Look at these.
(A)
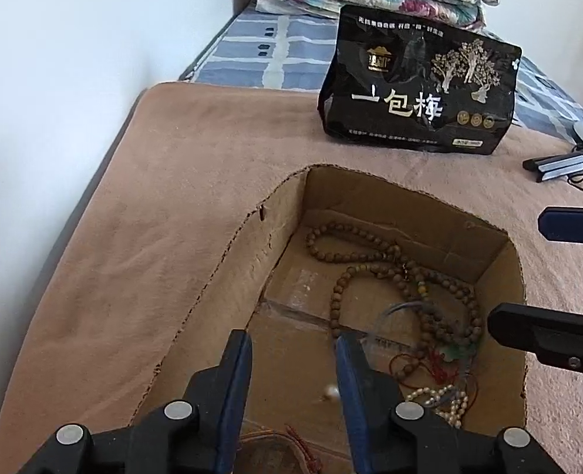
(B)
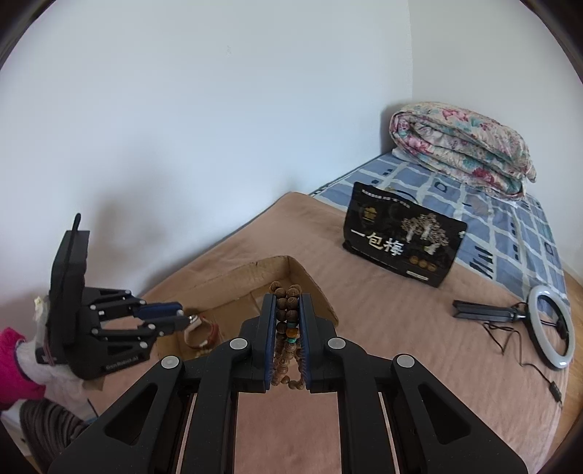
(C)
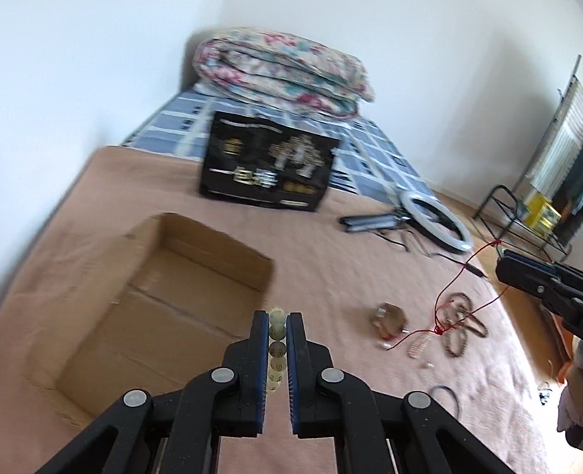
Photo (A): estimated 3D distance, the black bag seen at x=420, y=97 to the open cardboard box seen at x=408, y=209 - 178mm
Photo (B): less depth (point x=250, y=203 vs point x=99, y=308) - Point x=99, y=308
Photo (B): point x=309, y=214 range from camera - 578mm
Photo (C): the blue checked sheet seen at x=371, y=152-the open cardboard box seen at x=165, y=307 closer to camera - The open cardboard box
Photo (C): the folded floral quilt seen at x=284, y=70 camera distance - 959mm
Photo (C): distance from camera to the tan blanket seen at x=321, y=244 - 485mm
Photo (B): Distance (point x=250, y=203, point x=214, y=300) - 281mm
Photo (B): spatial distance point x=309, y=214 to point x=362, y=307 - 293mm
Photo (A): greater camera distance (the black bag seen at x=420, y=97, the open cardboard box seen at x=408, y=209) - The black bag
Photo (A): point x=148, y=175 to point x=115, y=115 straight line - 107mm
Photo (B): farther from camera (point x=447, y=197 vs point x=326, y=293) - Point x=447, y=197
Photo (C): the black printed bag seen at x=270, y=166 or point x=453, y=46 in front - The black printed bag seen at x=270, y=166
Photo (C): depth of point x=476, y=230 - 1730mm
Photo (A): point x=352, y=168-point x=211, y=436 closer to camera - Point x=211, y=436
